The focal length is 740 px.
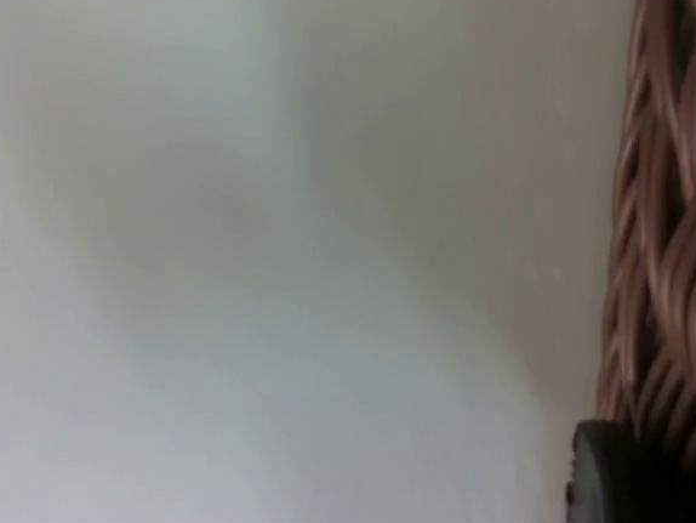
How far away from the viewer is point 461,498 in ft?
0.466

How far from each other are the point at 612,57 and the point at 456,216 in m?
0.037

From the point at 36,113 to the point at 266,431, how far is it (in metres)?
0.063

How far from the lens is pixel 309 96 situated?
11.6 cm

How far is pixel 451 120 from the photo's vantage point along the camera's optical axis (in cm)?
12.2

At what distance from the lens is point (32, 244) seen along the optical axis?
0.371ft

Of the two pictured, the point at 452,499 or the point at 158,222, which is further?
the point at 452,499

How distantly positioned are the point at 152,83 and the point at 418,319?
58 mm

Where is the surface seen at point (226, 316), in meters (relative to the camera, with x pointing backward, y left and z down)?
(-0.122, 0.020, 0.009)

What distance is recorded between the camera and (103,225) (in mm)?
114

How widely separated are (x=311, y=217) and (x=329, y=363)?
26 mm

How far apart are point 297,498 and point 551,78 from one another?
85 mm

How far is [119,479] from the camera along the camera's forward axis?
12.6 centimetres

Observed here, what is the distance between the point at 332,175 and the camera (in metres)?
0.120

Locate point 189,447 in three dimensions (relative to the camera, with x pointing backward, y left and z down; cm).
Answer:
(-12.7, 2.7, 3.2)

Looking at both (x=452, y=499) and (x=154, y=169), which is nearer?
(x=154, y=169)

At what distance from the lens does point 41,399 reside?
0.120 meters

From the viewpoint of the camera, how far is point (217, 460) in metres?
0.129

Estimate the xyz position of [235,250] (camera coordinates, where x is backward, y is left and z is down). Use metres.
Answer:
(-0.120, 0.018, -0.002)

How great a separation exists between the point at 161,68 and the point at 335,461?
0.239ft

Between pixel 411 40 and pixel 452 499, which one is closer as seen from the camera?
pixel 411 40
